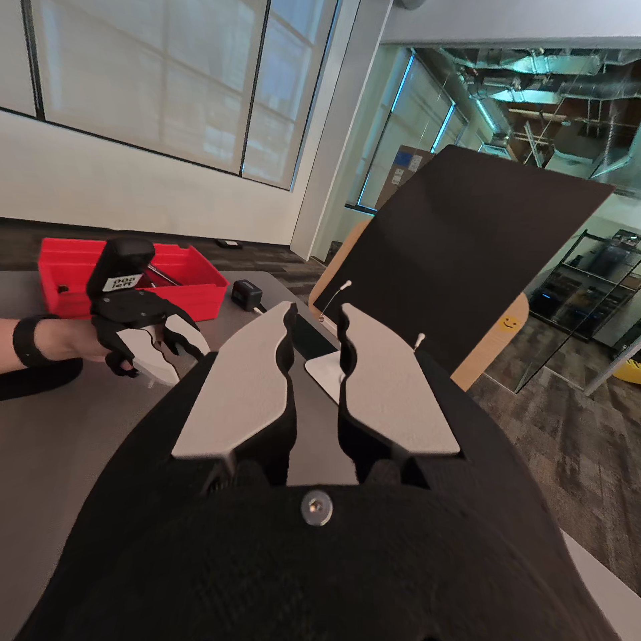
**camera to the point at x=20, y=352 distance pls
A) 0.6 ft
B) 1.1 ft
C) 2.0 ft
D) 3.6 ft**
B

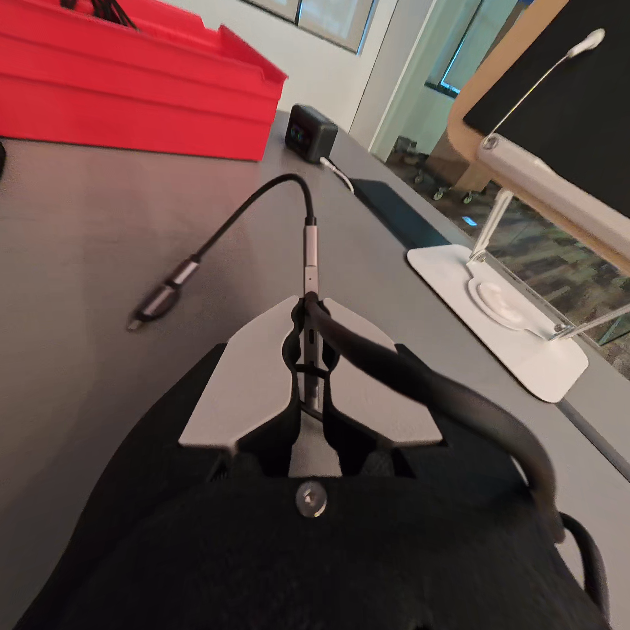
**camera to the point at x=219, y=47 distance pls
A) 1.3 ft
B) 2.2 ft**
A

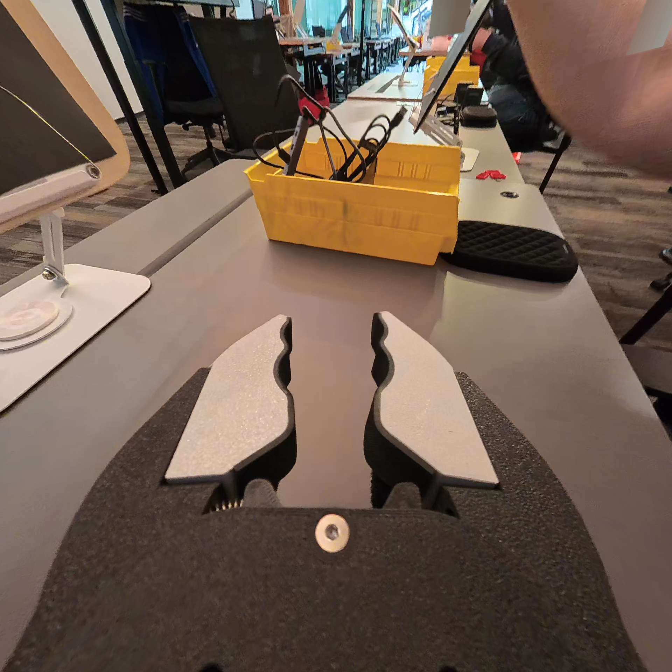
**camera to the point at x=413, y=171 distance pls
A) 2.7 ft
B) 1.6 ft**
B

